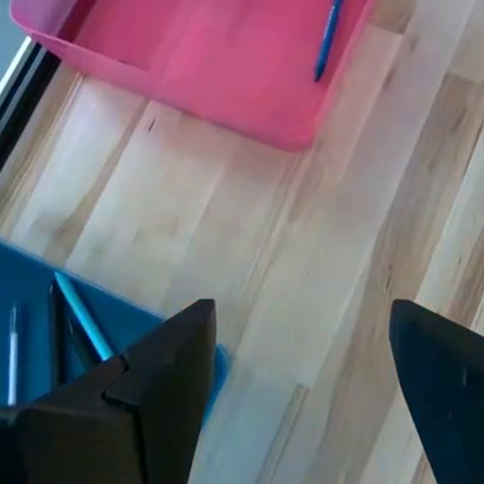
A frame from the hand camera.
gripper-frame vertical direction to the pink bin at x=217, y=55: up
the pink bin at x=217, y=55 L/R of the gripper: left
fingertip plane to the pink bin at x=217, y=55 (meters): 0.321
